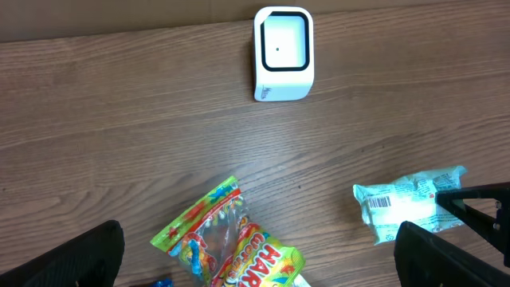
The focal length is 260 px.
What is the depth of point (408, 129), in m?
0.455
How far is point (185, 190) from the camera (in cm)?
38.7
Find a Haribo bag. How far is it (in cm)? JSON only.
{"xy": [233, 255], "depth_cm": 33.5}
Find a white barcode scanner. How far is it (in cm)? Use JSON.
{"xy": [282, 23], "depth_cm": 37.4}
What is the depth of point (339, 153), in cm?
43.0
